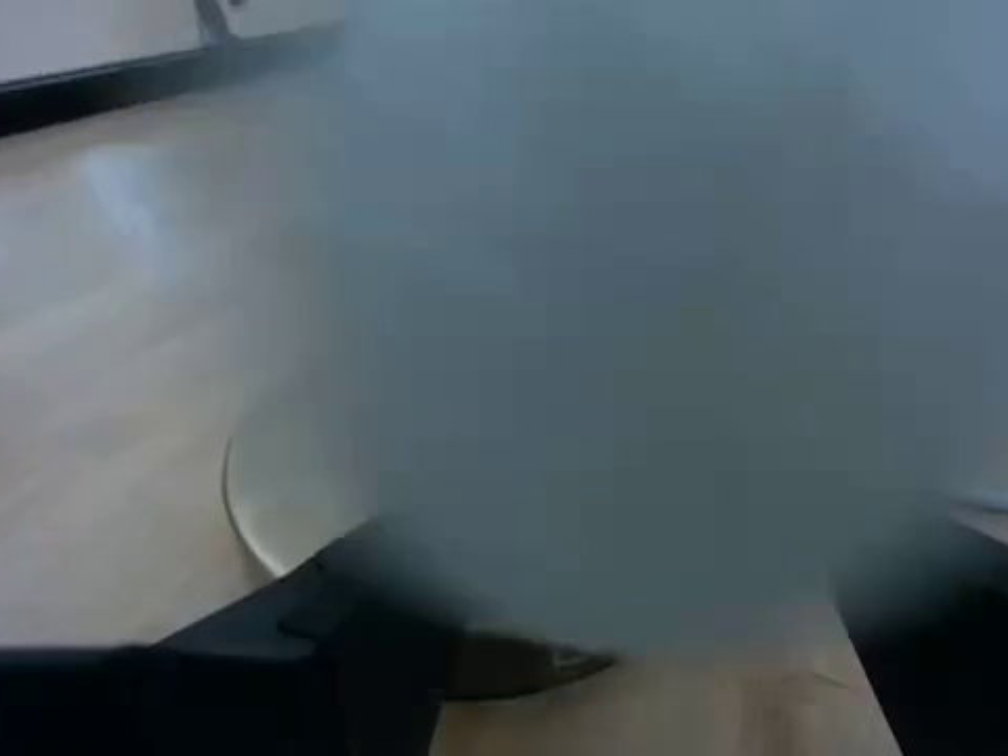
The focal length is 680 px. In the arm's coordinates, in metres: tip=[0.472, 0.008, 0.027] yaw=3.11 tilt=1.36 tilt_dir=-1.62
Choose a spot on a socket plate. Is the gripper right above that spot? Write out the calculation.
Socket plate: at (276, 515)
Spot straight below the gripper: (627, 616)
Gap right in the picture ≈ -0.067 m
Gap up in the picture ≈ 0.013 m
Picture right, in the arm's axes = (cos(yaw), sin(yaw)) = (cos(3.11), sin(3.11)) = (-1.000, 0.032)
Picture up, in the arm's axes = (-sin(yaw), cos(yaw)) = (-0.032, -1.000)
Move = gap right * picture right + gap up * picture up = -0.067 * (-1.000, 0.032) + 0.013 * (-0.032, -1.000) = (0.067, -0.015) m
New position = tip + move = (0.472, 0.008) + (0.067, -0.015) = (0.539, -0.007) m
Distance to move = sqrt(0.067^2 + (-0.015)^2) = 0.069 m
Lined up (within 0.02 m)? 0.069 >= 0.02, so no
